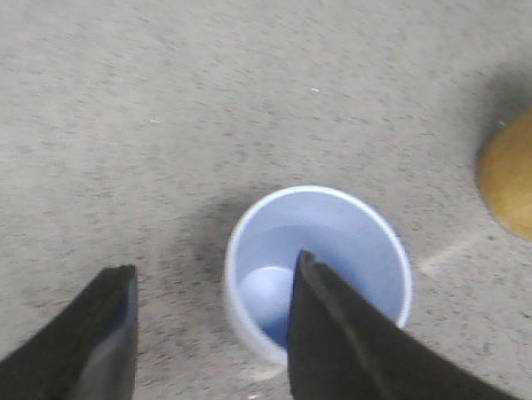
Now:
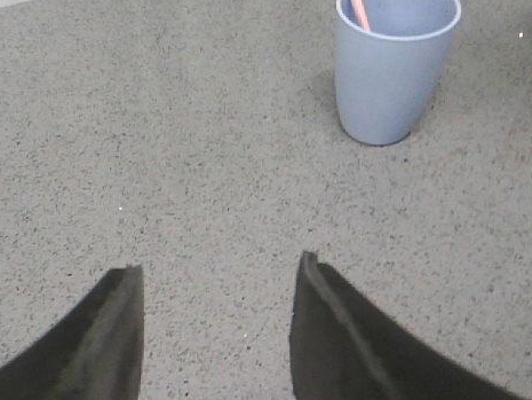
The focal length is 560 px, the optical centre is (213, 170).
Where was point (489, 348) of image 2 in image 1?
out of view
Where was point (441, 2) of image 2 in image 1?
[378, 248]
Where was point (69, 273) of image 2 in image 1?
out of view
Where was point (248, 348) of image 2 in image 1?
out of view
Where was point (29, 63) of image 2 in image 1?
out of view
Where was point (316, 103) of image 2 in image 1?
[195, 270]
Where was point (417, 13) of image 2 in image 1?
[340, 231]
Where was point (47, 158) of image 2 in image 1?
out of view
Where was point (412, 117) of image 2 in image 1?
hidden
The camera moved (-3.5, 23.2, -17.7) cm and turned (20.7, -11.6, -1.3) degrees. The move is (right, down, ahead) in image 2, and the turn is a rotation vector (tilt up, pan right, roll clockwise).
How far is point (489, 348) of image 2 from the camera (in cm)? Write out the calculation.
In image 1: out of view, so can't triangulate
Estimated depth ≈ 31.9 cm
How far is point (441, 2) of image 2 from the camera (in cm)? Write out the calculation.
In image 1: (378, 248)
Lens distortion: small
With the camera's turn undone = (378, 248) rotated by (-20.7, 11.6, 1.3) degrees = (541, 502)
Shift in y = 502 - 2 = 500 px
Pixels from centre = 502 - 170 = 332 px
Depth = (focal length × move down - pixels from centre × move ahead) / shift = (560 × 23.2 - 332 × (-17.7)) / 500 = (12992 - (-5876.4)) / 500 = 18868.4 / 500 = 37.7 cm
